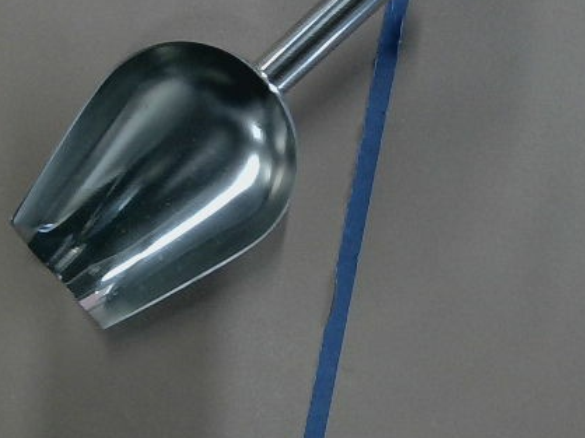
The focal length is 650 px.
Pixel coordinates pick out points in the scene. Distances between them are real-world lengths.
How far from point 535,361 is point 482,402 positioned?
31 millimetres

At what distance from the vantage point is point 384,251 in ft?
0.999

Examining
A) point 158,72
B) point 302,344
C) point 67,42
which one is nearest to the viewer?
point 158,72

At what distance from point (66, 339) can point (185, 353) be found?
57 millimetres

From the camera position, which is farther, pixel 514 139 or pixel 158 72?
pixel 514 139

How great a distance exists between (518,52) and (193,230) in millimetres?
164

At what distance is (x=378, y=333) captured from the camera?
310 mm

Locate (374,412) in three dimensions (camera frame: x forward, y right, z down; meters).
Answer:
(0.316, 0.038, 0.091)

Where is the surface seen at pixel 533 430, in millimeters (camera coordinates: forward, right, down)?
(318, 112, 98)

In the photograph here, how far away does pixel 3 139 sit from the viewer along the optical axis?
11.39 inches

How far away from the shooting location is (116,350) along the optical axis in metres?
0.307

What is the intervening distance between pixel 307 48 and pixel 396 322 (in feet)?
0.447

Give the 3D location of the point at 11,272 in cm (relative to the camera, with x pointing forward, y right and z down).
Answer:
(30.0, -13.3, 2.5)

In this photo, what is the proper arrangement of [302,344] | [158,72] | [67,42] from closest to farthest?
[158,72]
[67,42]
[302,344]

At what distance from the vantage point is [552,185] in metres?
0.302

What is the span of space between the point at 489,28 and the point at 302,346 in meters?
0.168

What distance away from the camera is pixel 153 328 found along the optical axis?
0.306 meters

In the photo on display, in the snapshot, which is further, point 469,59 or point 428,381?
point 428,381

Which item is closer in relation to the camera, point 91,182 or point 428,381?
point 91,182

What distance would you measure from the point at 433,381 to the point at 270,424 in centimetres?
7.9

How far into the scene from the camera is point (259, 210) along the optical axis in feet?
0.897

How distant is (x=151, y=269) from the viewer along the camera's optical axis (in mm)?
280

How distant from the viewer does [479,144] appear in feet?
0.978
